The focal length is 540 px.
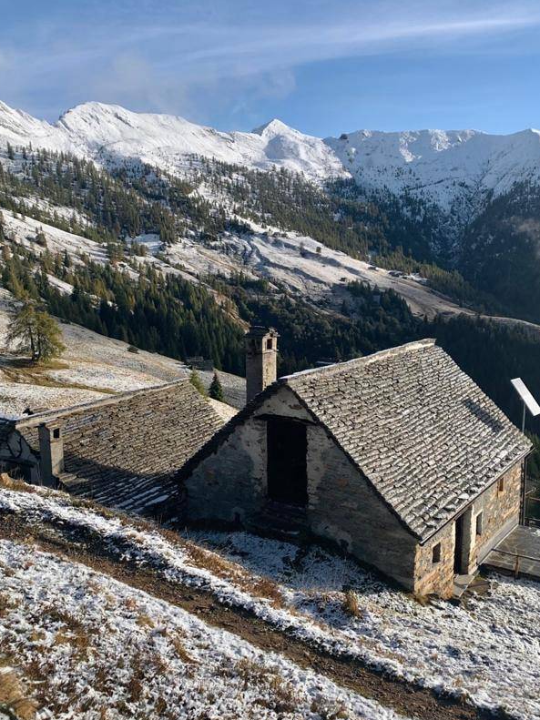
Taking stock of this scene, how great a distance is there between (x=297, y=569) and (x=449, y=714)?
646 centimetres

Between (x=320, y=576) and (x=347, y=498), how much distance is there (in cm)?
232

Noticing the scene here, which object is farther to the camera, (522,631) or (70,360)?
(70,360)

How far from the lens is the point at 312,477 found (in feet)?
53.4

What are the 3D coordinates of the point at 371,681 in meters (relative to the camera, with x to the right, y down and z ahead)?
(1.93, 6.11, 10.08)

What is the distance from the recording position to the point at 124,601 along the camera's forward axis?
35.4 feet

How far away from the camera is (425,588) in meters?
15.5

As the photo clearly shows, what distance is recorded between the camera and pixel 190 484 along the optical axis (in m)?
19.0

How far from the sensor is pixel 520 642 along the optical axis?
1355 centimetres

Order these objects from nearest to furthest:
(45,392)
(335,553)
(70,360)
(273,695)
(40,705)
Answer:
(40,705), (273,695), (335,553), (45,392), (70,360)

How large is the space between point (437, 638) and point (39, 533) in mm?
10170

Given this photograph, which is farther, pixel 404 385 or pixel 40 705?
pixel 404 385

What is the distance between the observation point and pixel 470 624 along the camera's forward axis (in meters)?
14.1

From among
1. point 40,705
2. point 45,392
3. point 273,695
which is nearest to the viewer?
point 40,705

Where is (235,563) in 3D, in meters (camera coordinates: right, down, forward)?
(-0.98, 5.81, 15.24)

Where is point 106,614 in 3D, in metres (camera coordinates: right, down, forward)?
(-3.06, 4.79, 10.05)

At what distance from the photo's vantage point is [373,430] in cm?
1713

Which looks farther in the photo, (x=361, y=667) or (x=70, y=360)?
(x=70, y=360)

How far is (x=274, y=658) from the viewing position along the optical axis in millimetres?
10000

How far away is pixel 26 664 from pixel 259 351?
563 inches

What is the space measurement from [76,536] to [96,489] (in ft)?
22.1

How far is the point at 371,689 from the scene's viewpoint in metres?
9.83

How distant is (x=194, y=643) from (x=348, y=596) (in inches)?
184
